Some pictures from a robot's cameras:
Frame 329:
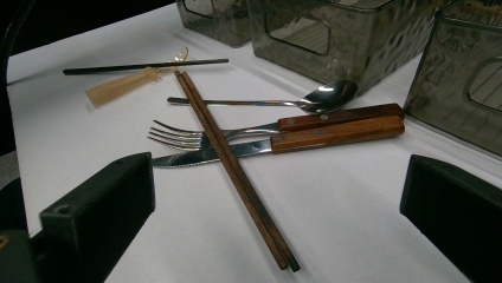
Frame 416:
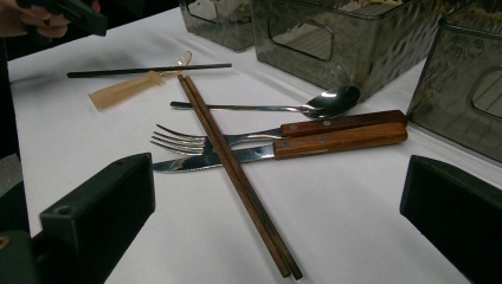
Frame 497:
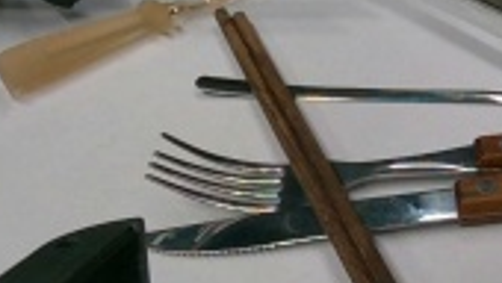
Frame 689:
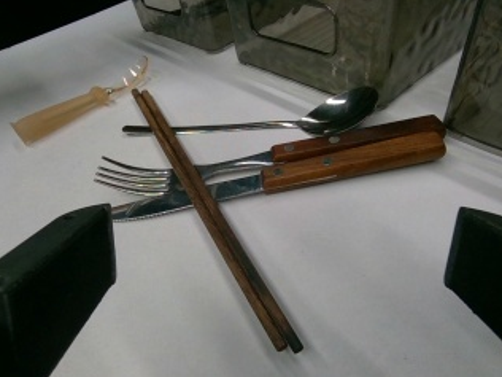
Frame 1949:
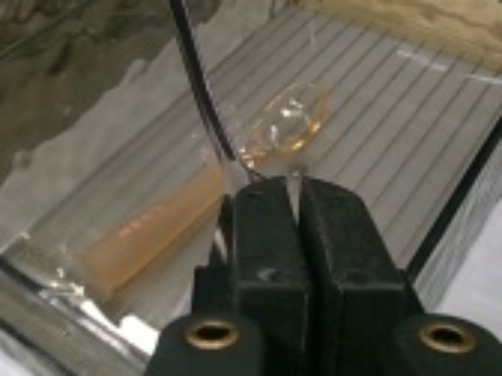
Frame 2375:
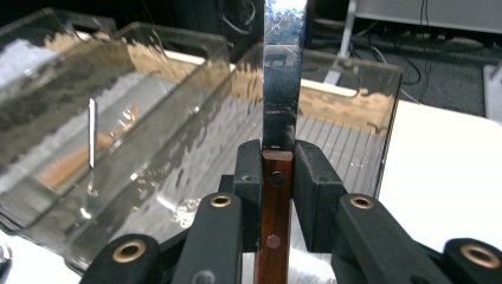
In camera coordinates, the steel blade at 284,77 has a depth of 88 millimetres.
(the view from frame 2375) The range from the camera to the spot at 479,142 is 270 millimetres.
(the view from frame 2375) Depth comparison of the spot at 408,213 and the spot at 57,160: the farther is the spot at 57,160.
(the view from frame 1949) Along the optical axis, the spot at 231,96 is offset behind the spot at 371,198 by 46 millimetres.
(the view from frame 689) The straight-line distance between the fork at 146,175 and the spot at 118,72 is 180 millimetres.
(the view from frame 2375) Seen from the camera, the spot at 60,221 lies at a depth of 177 millimetres.
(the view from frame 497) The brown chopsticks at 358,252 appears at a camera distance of 181 millimetres.
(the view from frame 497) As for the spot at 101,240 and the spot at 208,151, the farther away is the spot at 208,151.
